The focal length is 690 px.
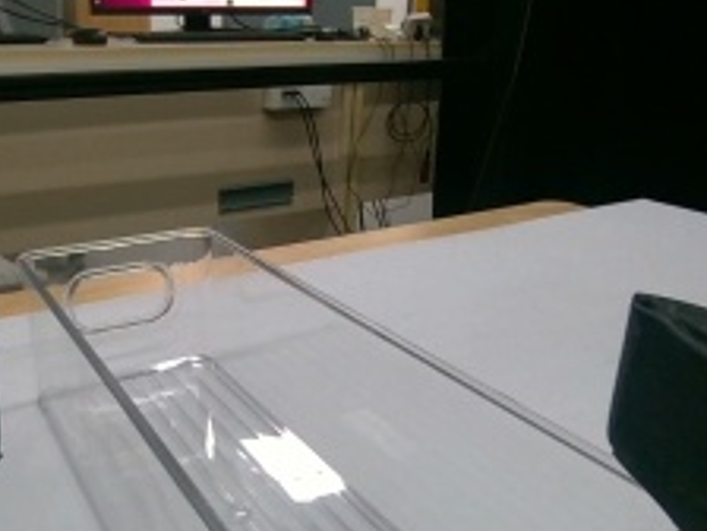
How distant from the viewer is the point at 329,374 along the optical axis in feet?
0.90

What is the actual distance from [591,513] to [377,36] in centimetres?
188.1

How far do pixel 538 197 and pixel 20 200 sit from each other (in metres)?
1.21

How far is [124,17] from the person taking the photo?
5.995ft

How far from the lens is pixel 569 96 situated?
1712 mm

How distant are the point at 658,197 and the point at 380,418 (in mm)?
1562

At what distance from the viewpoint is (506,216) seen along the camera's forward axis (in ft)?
2.52

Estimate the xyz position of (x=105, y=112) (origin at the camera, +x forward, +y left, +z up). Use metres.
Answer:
(1.418, 0.534, 0.332)

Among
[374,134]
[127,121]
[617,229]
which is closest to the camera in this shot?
[617,229]

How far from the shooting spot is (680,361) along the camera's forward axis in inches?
3.56

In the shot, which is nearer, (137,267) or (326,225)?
(137,267)

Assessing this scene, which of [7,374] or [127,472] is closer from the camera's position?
[127,472]

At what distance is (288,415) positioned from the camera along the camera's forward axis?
0.31 m

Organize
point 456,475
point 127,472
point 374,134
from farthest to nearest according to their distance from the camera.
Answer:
point 374,134 → point 456,475 → point 127,472

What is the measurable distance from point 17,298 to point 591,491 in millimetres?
406

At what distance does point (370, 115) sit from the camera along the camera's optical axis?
1875mm

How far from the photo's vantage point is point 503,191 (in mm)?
1705

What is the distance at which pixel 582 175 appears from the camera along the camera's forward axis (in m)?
1.82

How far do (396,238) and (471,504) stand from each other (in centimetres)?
46.5

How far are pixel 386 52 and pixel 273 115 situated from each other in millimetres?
364

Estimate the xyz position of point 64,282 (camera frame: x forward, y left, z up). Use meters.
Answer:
(0.299, 0.133, -0.008)

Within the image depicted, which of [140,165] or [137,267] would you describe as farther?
[140,165]

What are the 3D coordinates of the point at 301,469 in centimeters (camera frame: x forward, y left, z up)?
(28.1, 2.2, -8.4)
